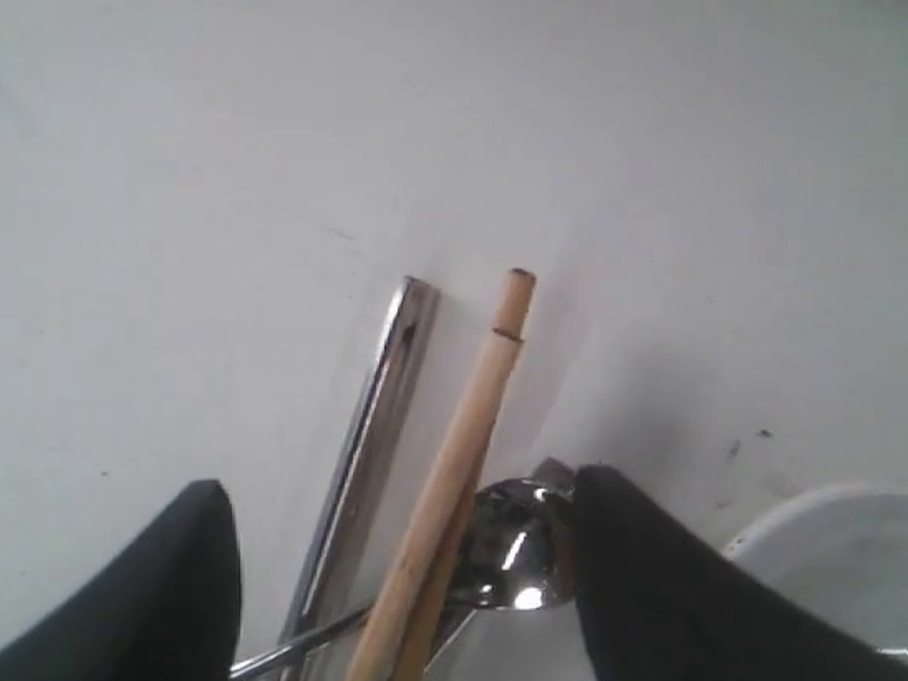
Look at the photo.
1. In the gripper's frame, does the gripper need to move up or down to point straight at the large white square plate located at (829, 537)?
down
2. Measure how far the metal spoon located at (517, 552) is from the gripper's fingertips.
71 millimeters
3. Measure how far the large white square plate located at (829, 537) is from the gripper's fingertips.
122 millimeters
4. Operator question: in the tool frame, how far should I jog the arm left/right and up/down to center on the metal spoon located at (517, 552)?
30 millimeters to the right, then 33 millimeters down
